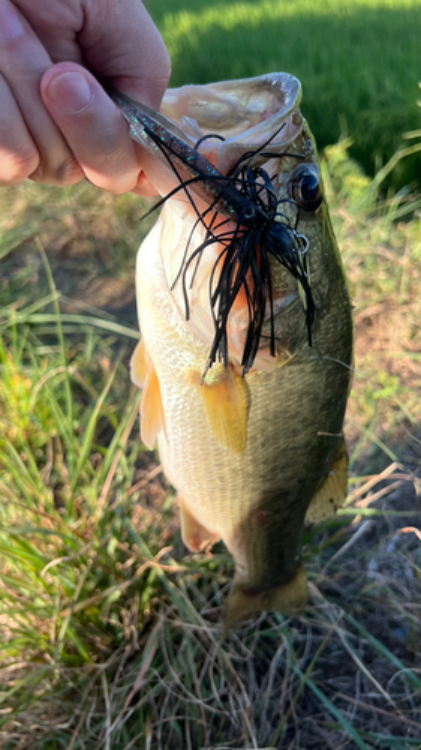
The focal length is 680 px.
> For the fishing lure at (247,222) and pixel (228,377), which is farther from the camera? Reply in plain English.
That would be pixel (228,377).
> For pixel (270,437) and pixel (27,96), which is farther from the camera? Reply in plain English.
That would be pixel (270,437).
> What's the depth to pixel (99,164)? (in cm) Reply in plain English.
Pixel (99,164) sits about 25.8 centimeters away.
